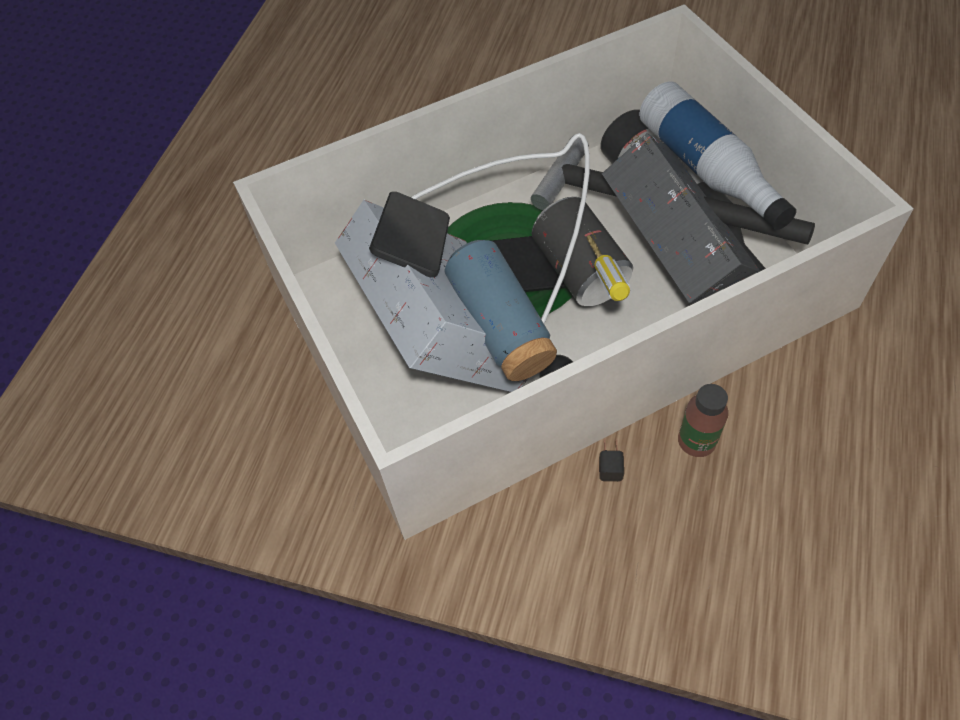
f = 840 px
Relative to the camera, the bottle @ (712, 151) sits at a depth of 94 centimetres.
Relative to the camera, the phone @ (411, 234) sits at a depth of 87 centimetres.
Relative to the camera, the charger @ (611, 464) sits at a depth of 88 centimetres.
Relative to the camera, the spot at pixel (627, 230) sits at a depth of 108 centimetres.
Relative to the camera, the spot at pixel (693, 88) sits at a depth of 110 centimetres.
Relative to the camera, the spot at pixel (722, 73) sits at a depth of 103 centimetres.
